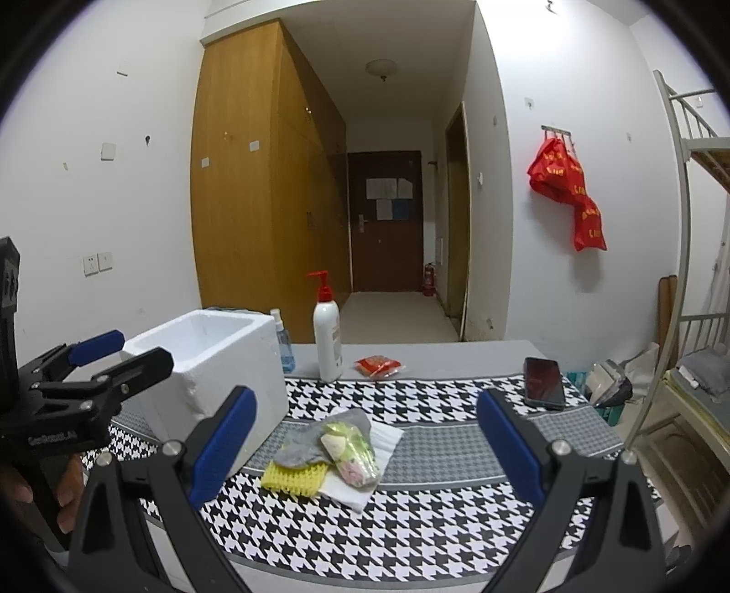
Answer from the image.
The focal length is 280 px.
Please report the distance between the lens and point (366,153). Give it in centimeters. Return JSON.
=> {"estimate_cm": 350.2}
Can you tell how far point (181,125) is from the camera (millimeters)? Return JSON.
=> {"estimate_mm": 1150}
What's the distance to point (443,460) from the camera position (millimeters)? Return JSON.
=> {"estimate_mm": 305}
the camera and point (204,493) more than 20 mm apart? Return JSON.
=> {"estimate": true}
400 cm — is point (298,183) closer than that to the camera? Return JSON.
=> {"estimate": true}
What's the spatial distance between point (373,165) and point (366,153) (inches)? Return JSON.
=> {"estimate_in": 8.5}
